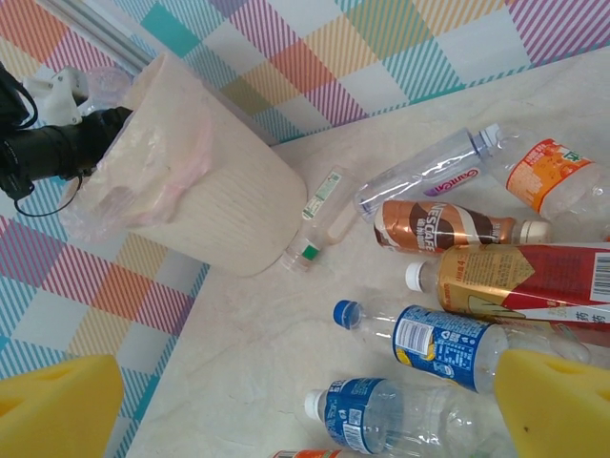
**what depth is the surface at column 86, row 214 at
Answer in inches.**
The surface at column 86, row 214 has a depth from the camera of 18.6 in.

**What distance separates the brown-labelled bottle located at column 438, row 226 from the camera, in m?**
Relative to the camera, the brown-labelled bottle located at column 438, row 226 sits at a depth of 0.368 m.

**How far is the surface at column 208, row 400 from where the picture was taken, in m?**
The z-distance from the camera to the surface at column 208, row 400 is 0.576 m.

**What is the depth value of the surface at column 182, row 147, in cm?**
In camera coordinates, the surface at column 182, row 147 has a depth of 45.7 cm.

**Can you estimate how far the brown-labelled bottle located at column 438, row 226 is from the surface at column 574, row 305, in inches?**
From the surface at column 574, row 305 to the brown-labelled bottle located at column 438, row 226 it is 5.5 in.

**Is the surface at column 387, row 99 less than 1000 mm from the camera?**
Yes

